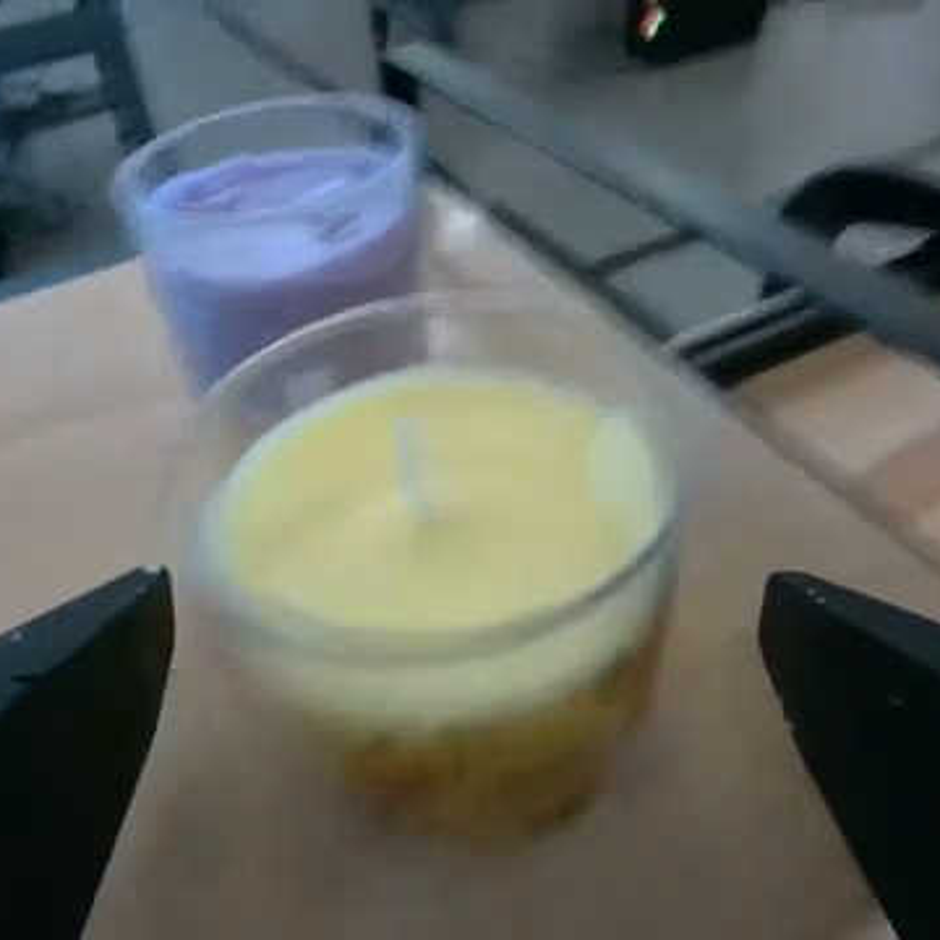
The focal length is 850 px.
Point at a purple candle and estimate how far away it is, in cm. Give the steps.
Location: (278, 231)
Edges: (149, 278), (418, 157)
Size in pixels = √((418 − 149)² + (278 − 157)²) = 295 px
Physical size ≈ 4.9 cm
Distance from the camera = focal length × physical size / size in pixels = 850 × 4.9 / 295 = 14.1 cm
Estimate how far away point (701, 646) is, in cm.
10.6
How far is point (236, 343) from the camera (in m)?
0.14
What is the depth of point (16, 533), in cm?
13.9
